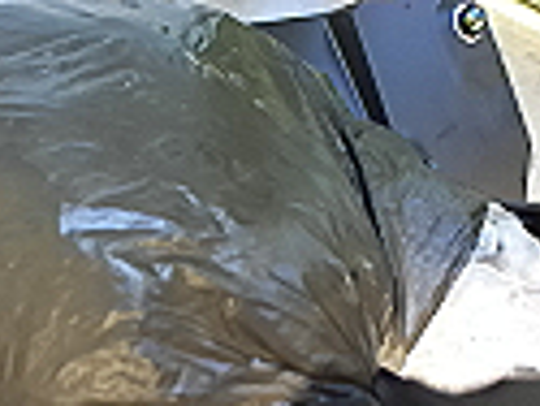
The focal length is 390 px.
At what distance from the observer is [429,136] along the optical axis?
532mm

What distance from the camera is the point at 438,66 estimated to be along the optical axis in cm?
54.5

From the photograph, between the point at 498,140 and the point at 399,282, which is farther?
the point at 498,140

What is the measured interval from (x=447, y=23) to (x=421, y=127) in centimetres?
16.4

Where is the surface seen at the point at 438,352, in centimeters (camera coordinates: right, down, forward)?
(5.4, 4.8, 12.4)

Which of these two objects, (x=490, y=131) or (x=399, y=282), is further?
(x=490, y=131)

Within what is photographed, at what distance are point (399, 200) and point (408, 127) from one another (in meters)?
0.42

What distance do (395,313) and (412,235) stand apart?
0.03m

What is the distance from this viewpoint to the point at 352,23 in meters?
0.52

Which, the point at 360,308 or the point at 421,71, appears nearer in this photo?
the point at 360,308

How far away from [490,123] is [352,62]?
0.23 meters

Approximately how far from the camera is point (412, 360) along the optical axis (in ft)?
0.41

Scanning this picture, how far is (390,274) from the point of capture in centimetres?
12.4

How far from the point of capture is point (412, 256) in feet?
0.41

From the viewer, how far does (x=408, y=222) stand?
13.1cm

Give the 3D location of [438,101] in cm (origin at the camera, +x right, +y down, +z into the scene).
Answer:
(23.5, -14.2, 54.0)

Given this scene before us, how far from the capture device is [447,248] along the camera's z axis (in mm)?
127

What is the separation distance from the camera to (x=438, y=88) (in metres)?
0.54

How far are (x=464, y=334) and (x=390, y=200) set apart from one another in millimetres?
55

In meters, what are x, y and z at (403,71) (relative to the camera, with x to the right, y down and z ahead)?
(0.182, -0.180, 0.528)

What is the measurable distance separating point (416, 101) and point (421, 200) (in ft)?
1.45
